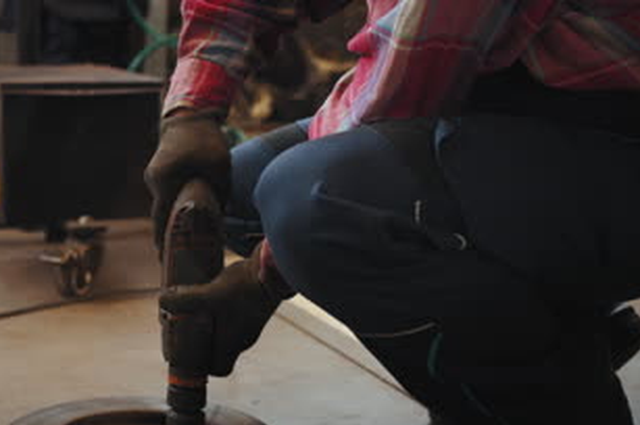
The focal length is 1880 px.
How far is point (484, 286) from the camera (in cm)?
188.3
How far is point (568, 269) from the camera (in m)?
1.885
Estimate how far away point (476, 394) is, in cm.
193.4
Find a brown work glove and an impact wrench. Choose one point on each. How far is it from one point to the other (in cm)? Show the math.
Brown work glove: pixel (188, 161), depth ≈ 206.2 cm
Impact wrench: pixel (188, 330), depth ≈ 202.4 cm
Difference in the image plane ≈ 18.4 cm
Depth difference = 206.2 − 202.4 = 3.8 cm
Total distance = √(difference in the image plane² + depth difference²) = √(18.4² + 3.8²) = 18.8 cm
